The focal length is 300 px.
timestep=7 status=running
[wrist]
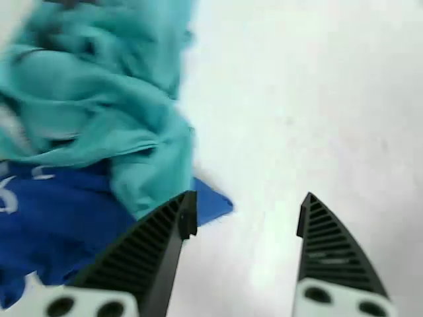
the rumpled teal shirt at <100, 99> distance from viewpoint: 19.0 cm
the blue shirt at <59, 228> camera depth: 22.7 cm
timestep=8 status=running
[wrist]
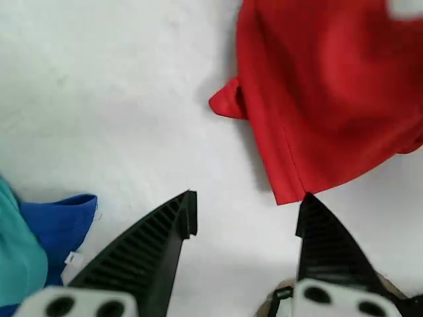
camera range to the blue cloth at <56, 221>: 19.7 cm
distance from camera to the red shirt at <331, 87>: 16.6 cm
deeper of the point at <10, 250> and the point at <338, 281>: the point at <10, 250>
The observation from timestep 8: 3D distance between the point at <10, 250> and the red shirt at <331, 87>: 20.8 cm
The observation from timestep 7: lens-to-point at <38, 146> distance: 20.0 cm
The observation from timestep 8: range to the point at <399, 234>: 22.9 cm
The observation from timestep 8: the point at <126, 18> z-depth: 17.1 cm
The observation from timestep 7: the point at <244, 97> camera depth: 24.0 cm
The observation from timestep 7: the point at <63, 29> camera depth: 19.8 cm
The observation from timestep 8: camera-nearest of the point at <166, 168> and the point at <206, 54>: the point at <206, 54>
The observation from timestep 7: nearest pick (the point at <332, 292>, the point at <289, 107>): the point at <332, 292>
